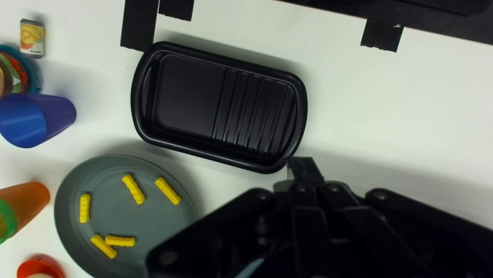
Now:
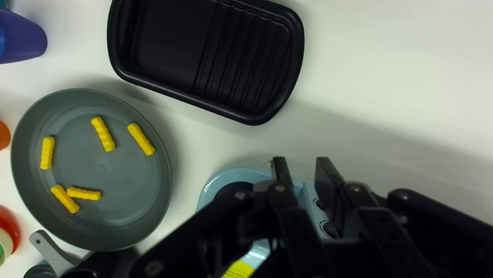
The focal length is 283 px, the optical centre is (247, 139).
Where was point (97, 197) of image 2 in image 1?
[132, 244]
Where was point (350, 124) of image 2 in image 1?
[355, 165]
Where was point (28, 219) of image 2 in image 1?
[72, 266]
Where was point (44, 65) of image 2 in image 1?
[75, 132]
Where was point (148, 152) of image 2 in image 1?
[175, 201]
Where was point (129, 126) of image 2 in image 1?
[156, 181]
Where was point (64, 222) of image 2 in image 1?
[105, 267]
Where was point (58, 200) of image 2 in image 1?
[98, 248]
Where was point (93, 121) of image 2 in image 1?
[124, 178]
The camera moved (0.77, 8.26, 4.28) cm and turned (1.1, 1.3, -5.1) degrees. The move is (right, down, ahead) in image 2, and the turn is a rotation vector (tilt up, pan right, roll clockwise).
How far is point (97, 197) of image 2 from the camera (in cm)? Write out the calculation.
Same point in image 1: (132, 244)
Lens distortion: small
Corrected for the turn = (132, 244) rotated by (-1.1, -1.3, 5.1) degrees = (114, 240)
Disparity in y = 240 - 197 = 43 px
Pixels from centre = 240 - 139 = 101 px
Depth = (focal length * move down - pixels from centre * move ahead) / disparity = (283 * 8.26 - 101 * 4.28) / 43 = (2337.58 - 432.28) / 43 = 1905.3 / 43 = 44.3 cm
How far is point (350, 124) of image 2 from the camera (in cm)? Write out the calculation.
Same point in image 1: (355, 165)
Lens distortion: small
Corrected for the turn = (355, 165) rotated by (-1.1, -1.3, 5.1) degrees = (345, 179)
Disparity in y = 179 - 124 = 55 px
Pixels from centre = 179 - 139 = 40 px
Depth = (focal length * move down - pixels from centre * move ahead) / disparity = (283 * 8.26 - 40 * 4.28) / 55 = (2337.58 - 171.2) / 55 = 2166.38 / 55 = 39.4 cm
